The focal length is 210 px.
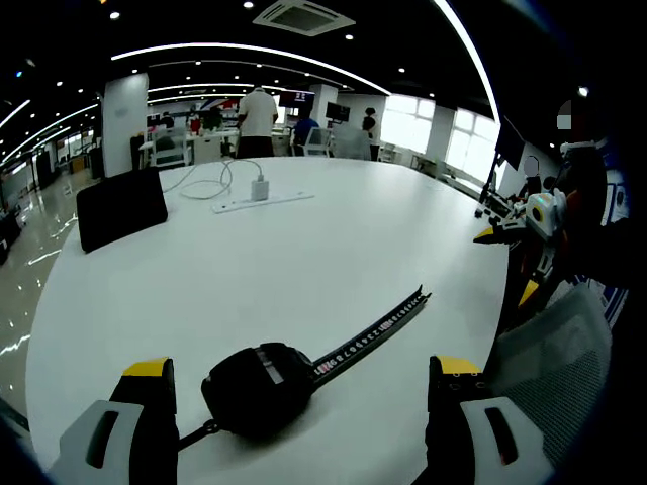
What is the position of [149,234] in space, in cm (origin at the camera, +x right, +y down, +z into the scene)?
(-33.4, -4.4, 35.2)

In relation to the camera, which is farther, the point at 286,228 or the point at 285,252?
the point at 286,228

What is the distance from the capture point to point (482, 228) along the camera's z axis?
722 millimetres

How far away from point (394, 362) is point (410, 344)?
0.04 metres

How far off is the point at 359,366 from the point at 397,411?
70mm

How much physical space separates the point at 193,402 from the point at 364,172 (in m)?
1.18

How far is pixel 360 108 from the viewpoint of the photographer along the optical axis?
551.0 cm

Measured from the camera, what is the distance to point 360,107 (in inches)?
216.46

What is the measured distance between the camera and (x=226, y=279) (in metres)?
0.29

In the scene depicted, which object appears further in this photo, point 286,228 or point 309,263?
point 286,228

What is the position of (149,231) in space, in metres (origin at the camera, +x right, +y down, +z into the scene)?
(-0.342, -0.051, 0.360)

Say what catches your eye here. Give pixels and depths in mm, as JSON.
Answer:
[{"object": "blade", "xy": [374, 327], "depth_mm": 248}, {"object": "tape measure", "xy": [258, 388], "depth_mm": 107}]

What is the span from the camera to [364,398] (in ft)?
0.59

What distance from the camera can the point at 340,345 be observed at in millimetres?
233

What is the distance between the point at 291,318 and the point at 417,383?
17.4 cm

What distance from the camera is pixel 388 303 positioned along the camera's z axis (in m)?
0.30

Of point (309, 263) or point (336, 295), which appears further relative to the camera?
point (309, 263)

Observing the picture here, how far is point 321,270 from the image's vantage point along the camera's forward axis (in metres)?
0.34
